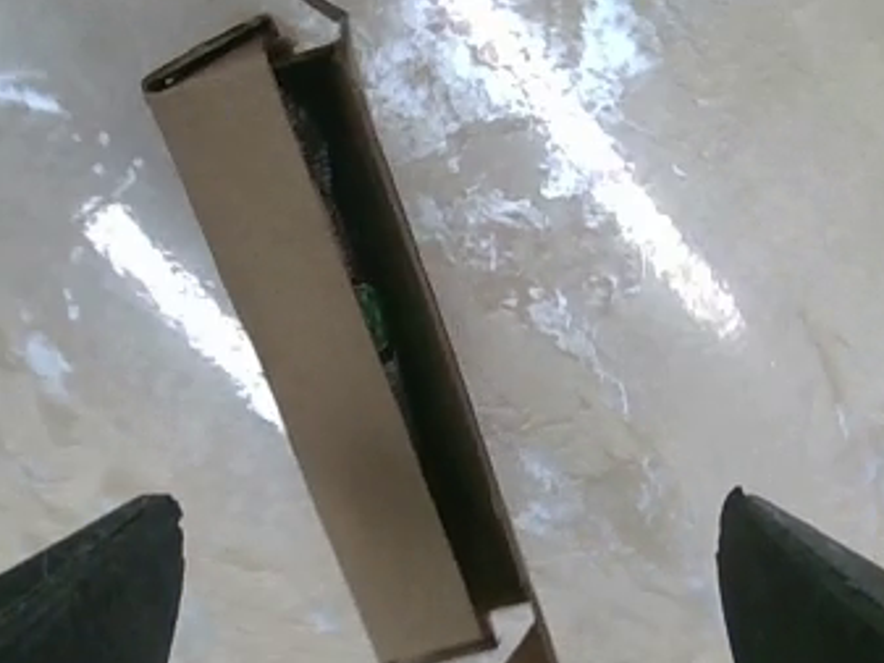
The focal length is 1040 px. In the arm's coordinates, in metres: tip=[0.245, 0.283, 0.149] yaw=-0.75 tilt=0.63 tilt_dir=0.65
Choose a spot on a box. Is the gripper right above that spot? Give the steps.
Box: at (263, 121)
Spot straight below the gripper: (416, 412)
Offset right in the picture ≈ -0.026 m
Offset up in the picture ≈ 0.055 m
Picture right, in the arm's axes = (cos(yaw), sin(yaw)) = (cos(-0.75), sin(-0.75)) = (0.732, -0.682)
Picture up, in the arm's axes = (-sin(yaw), cos(yaw)) = (0.682, 0.732)
Move = offset right × picture right + offset up × picture up = -0.026 × (0.732, -0.682) + 0.055 × (0.682, 0.732) = (0.018, 0.058) m
Target = tip + move = (0.245, 0.283) + (0.018, 0.058) = (0.263, 0.341) m
Distance to move = √(0.018² + 0.058²) = 0.061 m
Lined up (within 0.02 m)? 0.061 ≥ 0.02, so no
